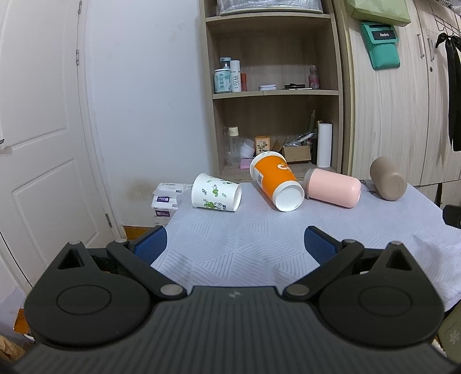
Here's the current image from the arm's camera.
The estimated width of the orange paper cup at (269, 170) is 67 millimetres.
At full length, the white patterned cup at (212, 192) measures close to 95 millimetres.
Width-wise, the white patterned cup at (212, 192) comes in at 58 millimetres.
The distance separating the orange paper cup at (269, 170) and the white patterned cup at (212, 192) is roughly 122 millimetres.
The segment joining the pink cup at (332, 187) and the wardrobe at (400, 109) has a length of 543 millimetres.
Comparing the orange paper cup at (269, 170) and the wardrobe at (400, 109), the more distant object is the wardrobe.
